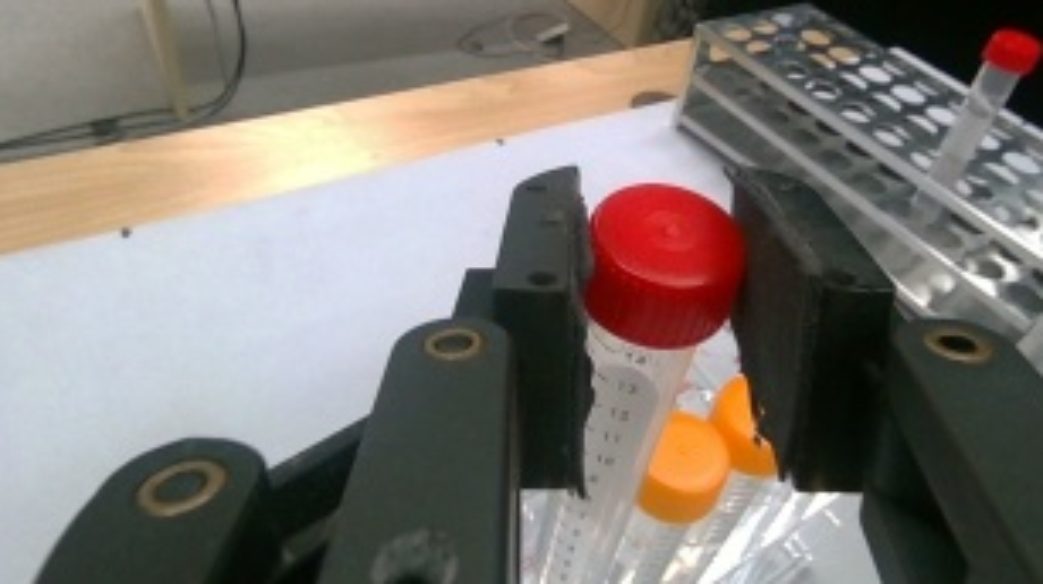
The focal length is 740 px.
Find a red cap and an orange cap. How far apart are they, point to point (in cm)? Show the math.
Red cap: at (667, 246), depth: about 10.0 cm
Orange cap: at (687, 466), depth: about 14.9 cm
Gap across the image: about 4.7 cm
Depth gap = 14.9 - 10.0 = 4.9 cm
Distance = sqrt(gap across the image^2 + depth gap^2) = sqrt(4.7^2 + 4.9^2) = 6.8 cm
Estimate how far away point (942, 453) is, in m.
0.06
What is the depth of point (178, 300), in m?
0.31
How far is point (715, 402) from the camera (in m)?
0.17
